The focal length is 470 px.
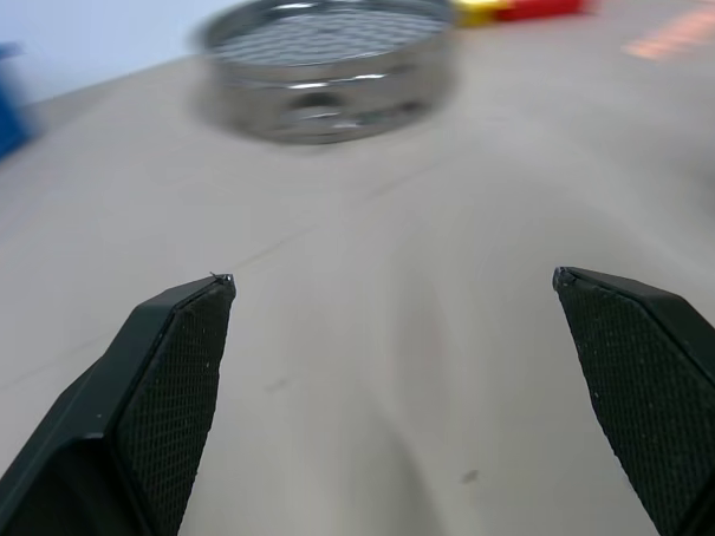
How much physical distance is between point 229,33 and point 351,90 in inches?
6.33

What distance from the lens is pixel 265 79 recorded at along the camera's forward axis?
312 mm

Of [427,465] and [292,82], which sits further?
[292,82]

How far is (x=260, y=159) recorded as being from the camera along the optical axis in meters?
0.343

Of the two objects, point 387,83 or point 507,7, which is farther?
point 507,7

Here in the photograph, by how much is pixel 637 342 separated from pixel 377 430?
124 mm

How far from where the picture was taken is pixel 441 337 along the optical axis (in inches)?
8.31

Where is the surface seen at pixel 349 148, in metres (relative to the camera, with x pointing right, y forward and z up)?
(-0.006, 0.343, 0.089)

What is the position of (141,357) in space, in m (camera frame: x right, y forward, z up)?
(-0.030, 0.064, -0.012)

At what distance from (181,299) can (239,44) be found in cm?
38.2

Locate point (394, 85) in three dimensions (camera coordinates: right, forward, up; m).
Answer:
(0.026, 0.328, 0.130)

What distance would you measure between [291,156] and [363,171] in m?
0.060

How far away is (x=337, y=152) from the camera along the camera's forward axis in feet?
1.117

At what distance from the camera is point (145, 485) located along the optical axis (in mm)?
61

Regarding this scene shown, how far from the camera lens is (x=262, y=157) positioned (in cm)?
34.6

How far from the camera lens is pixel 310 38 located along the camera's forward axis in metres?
0.396

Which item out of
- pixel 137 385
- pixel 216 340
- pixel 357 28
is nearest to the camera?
pixel 137 385

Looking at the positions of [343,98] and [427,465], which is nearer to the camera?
[427,465]

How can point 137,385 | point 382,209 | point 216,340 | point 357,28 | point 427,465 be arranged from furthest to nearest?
point 357,28 → point 382,209 → point 427,465 → point 216,340 → point 137,385

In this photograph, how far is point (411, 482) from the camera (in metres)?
0.164

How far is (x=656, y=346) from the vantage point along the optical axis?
6.9 centimetres

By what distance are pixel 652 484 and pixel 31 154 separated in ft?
1.607

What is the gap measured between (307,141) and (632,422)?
0.309 m
